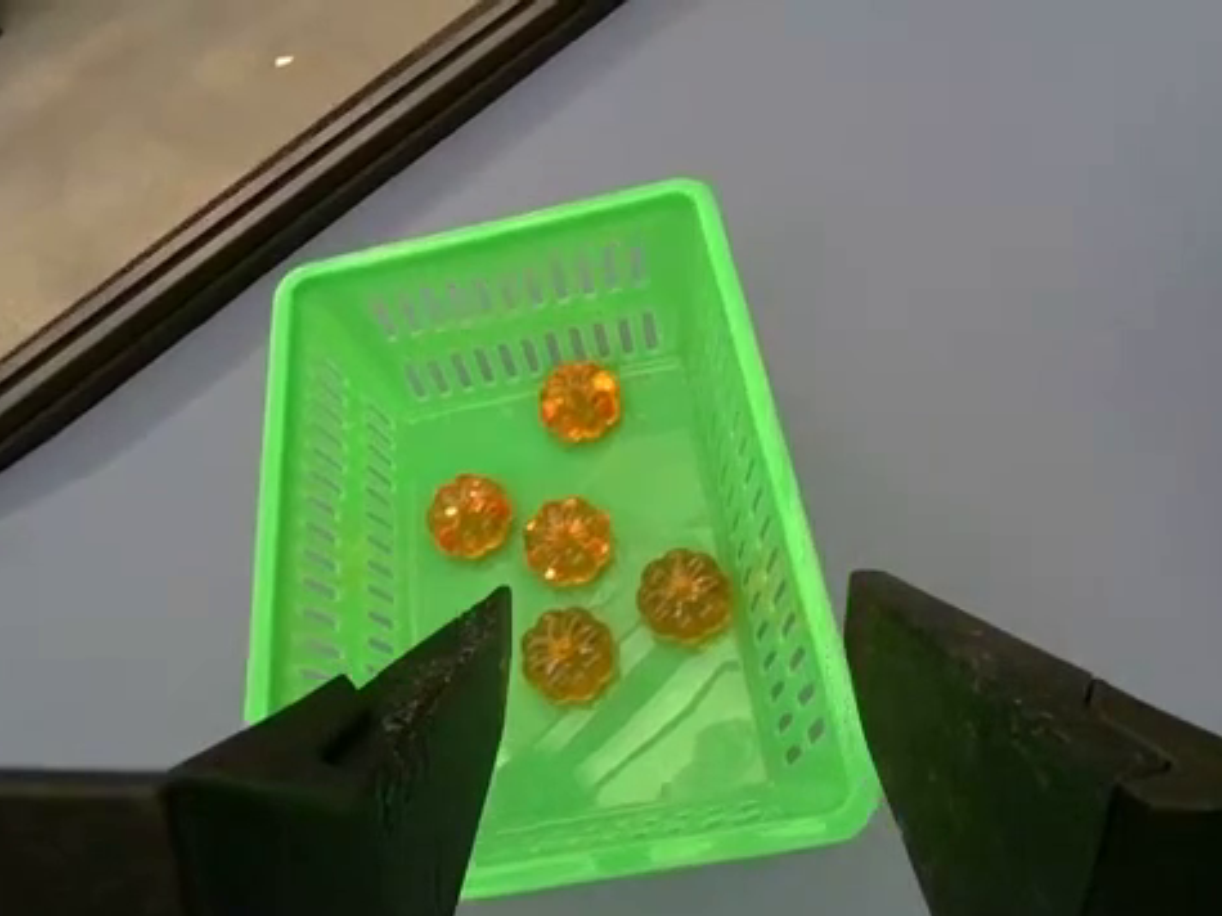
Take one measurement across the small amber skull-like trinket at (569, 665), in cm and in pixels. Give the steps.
Real size ~ 2.3 cm
Edges: (569, 608), (569, 703)
Size in pixels = 703 - 608 = 95 px
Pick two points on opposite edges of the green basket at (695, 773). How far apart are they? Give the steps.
Real size ~ 11.5 cm
Edges: (253, 625), (799, 500)
Size in pixels = sqrt((799 - 253)**2 + (625 - 500)**2) = 560 px
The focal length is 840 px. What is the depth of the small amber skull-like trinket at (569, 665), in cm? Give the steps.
Distance = focal length * real size / size in pixels = 840 * 2.3 / 95 = 20.3 cm
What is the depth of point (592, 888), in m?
0.191
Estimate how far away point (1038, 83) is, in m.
0.285
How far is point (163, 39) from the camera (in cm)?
178.4
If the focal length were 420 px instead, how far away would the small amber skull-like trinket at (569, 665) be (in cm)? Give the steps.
Distance = focal length * real size / size in pixels = 420 * 2.3 / 95 = 10.2 cm
